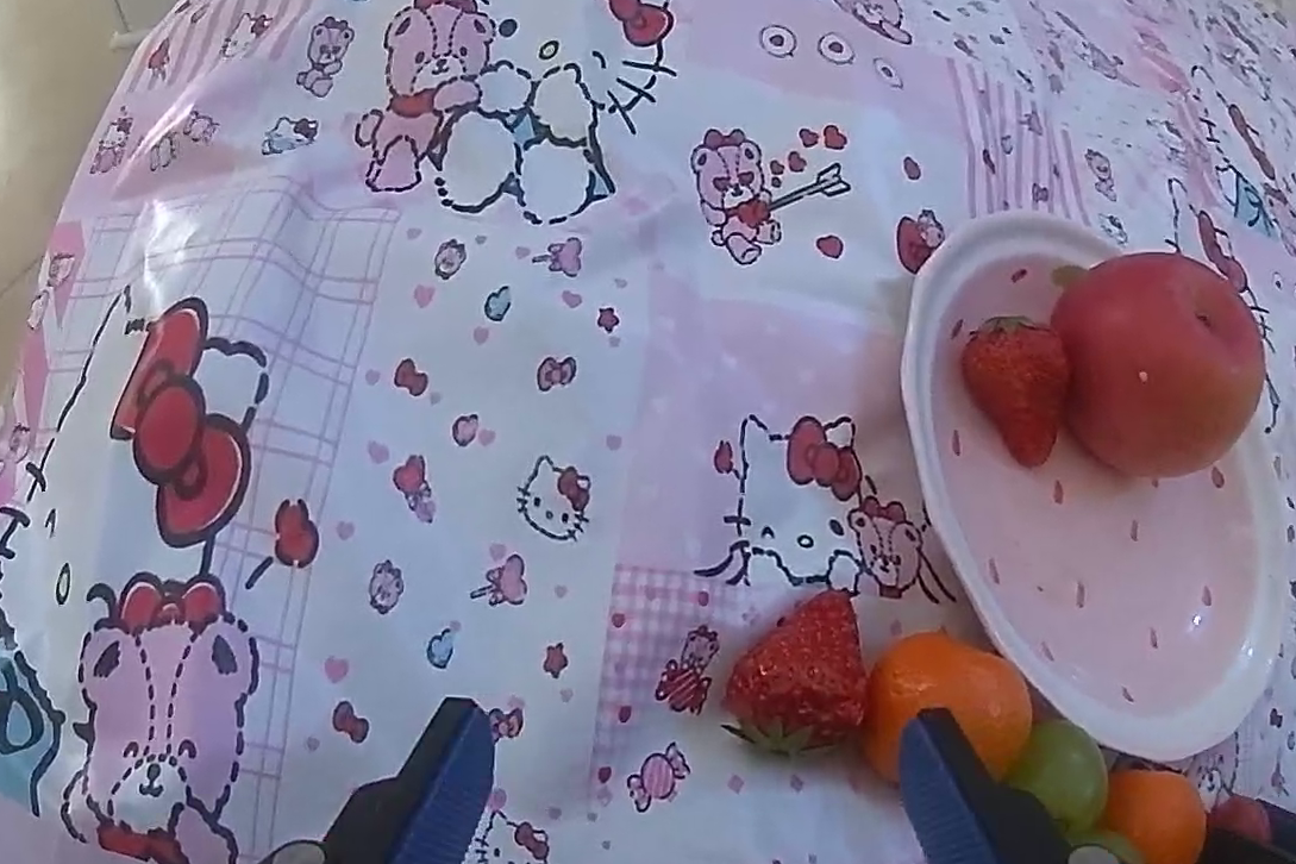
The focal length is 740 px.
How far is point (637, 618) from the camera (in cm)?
17.1
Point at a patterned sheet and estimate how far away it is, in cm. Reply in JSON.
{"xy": [487, 251], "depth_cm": 17.2}
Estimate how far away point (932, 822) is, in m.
0.093
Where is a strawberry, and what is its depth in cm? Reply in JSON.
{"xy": [797, 687], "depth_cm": 15.9}
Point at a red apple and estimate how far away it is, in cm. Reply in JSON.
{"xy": [1162, 343], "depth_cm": 19.1}
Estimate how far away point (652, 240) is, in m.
0.195
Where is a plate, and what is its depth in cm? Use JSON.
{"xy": [1135, 600], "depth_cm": 23.0}
